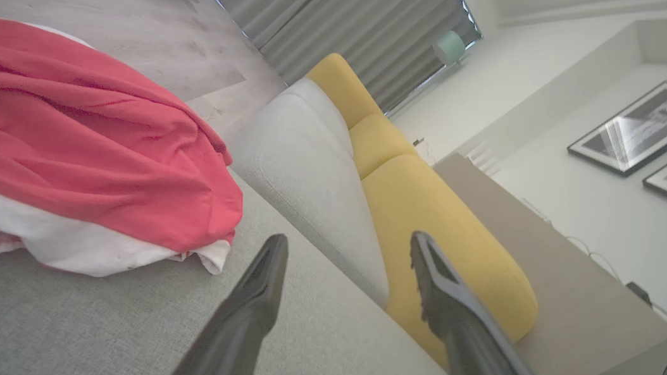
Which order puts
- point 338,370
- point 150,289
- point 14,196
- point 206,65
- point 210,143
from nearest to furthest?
point 14,196 < point 150,289 < point 210,143 < point 338,370 < point 206,65

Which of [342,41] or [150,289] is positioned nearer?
[150,289]

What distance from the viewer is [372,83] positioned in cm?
336.7

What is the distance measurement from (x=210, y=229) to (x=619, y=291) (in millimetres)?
1023

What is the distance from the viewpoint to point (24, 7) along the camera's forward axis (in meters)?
0.848

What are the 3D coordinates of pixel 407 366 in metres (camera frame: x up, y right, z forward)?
(-0.315, 0.128, 0.531)

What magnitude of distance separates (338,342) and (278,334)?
0.111 metres

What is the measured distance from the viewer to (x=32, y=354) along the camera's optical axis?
16.7 cm

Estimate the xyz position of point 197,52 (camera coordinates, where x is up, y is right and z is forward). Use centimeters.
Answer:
(74.1, -75.1, 171.9)

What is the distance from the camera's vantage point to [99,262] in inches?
8.19

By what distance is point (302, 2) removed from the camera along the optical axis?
3.039 meters

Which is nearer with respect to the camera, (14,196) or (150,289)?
(14,196)

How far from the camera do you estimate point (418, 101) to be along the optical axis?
301.2 cm

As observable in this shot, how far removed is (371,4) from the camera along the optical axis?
10.057 ft

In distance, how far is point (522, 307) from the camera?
0.776 meters

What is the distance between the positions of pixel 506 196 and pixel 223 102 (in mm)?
1423

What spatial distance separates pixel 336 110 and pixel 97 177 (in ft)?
7.359

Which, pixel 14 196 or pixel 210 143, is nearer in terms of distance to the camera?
pixel 14 196

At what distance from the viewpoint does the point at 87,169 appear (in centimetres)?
19.7

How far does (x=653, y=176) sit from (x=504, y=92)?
1.029 m

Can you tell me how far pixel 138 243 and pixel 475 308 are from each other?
23.0 centimetres

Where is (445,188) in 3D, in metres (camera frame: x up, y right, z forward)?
(-0.005, 0.444, 1.220)

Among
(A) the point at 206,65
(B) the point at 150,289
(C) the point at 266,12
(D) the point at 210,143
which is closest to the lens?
(B) the point at 150,289
